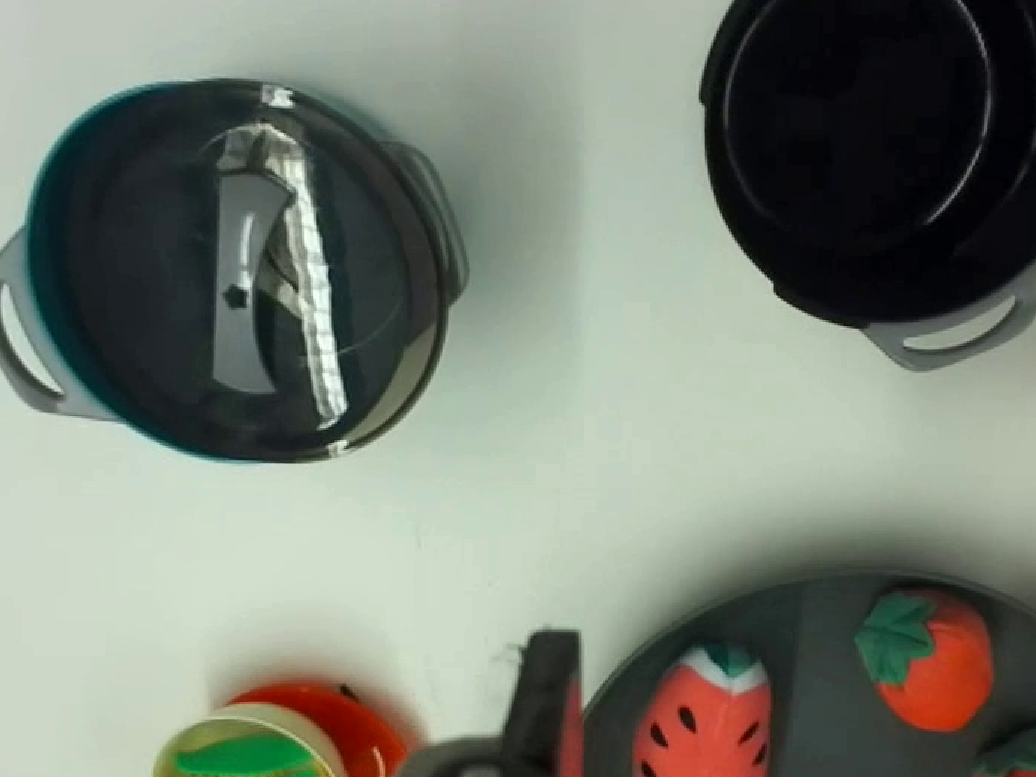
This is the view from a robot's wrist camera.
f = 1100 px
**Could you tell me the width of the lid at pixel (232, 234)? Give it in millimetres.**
122 millimeters

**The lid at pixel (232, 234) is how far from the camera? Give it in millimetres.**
306 millimeters

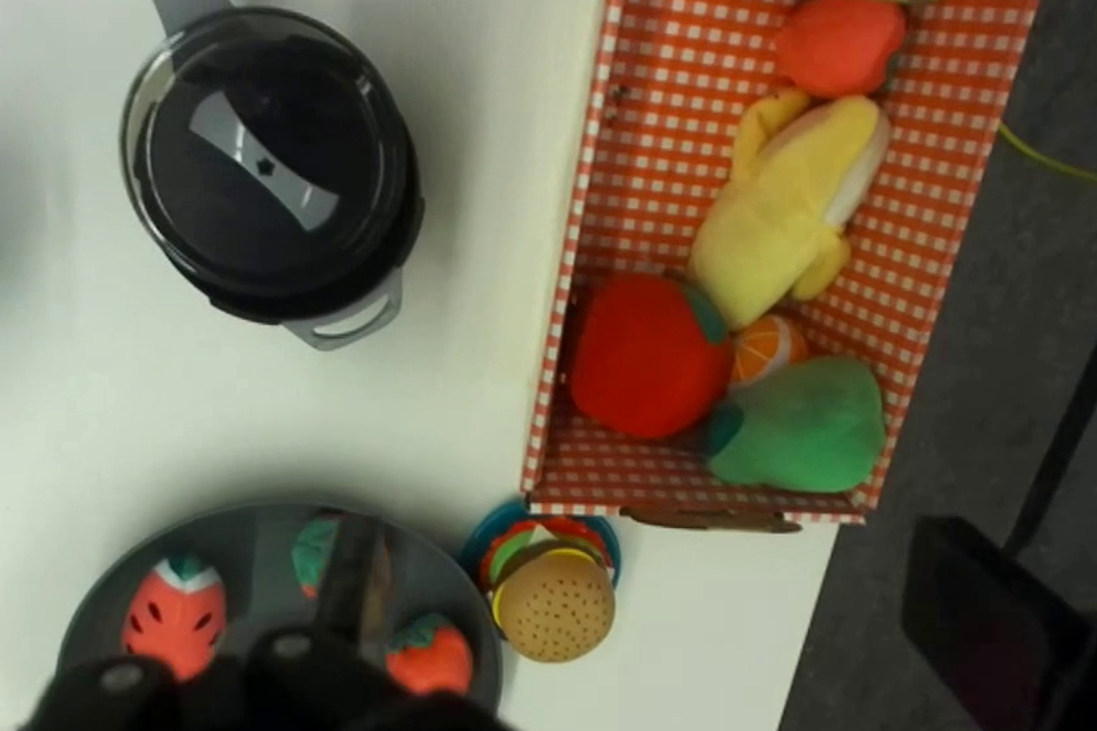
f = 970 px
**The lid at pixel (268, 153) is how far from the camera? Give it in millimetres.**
373 millimeters

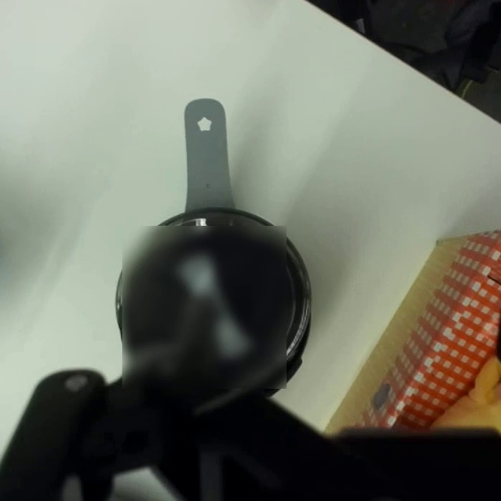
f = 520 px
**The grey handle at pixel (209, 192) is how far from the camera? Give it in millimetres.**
300 millimeters

